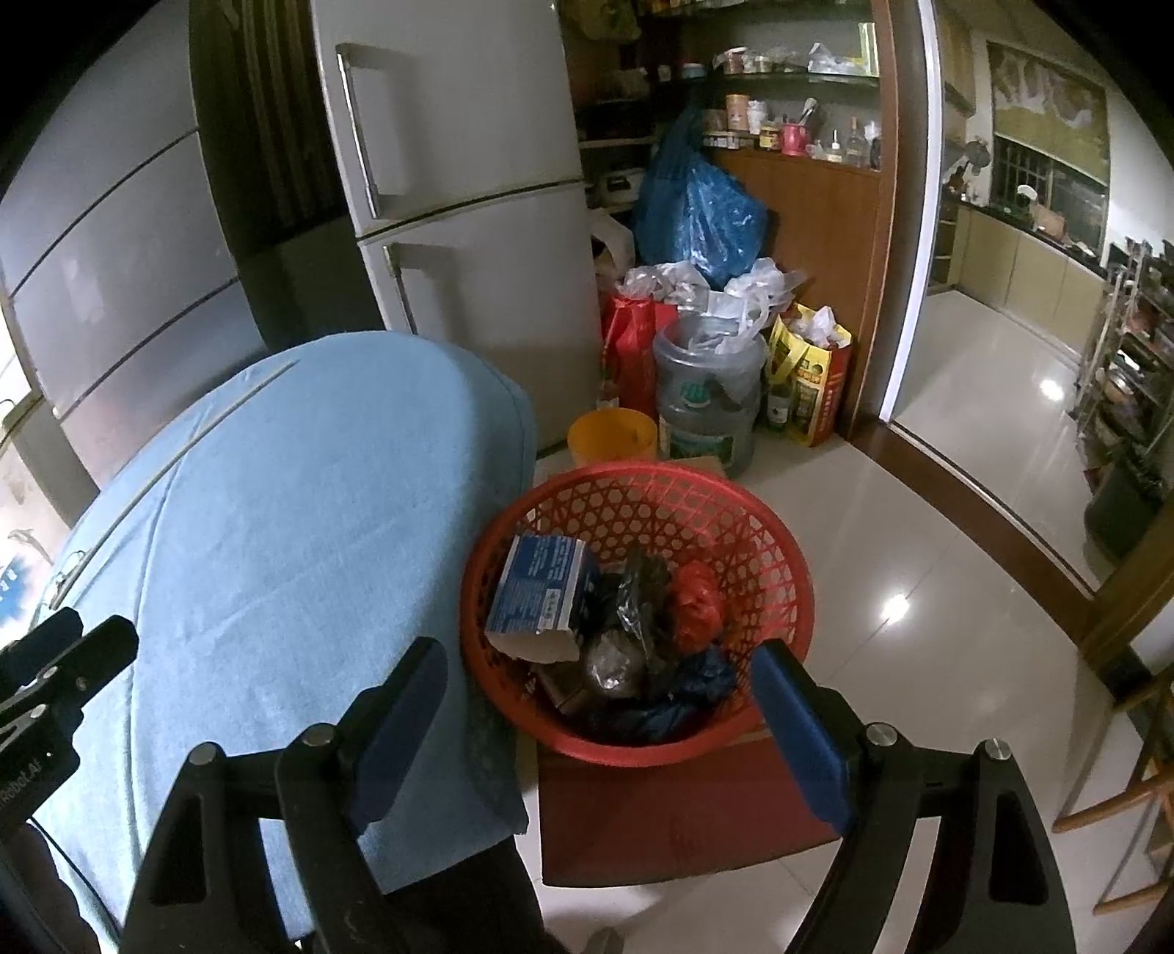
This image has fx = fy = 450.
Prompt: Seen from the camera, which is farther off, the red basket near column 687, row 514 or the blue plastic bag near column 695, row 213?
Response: The blue plastic bag

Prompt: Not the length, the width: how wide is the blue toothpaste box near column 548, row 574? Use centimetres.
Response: 6.0 cm

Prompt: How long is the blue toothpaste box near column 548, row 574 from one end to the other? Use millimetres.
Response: 98 mm

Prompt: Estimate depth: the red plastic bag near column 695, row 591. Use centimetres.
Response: 32.3 cm

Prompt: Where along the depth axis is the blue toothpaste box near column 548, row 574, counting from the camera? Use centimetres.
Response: 32.4 cm

